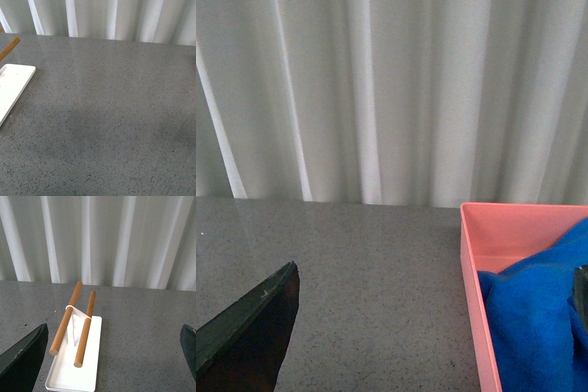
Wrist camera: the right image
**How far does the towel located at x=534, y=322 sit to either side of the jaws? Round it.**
Should be 13 centimetres to the right.

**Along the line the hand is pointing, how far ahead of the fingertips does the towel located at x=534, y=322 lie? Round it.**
About 16 centimetres along the axis.

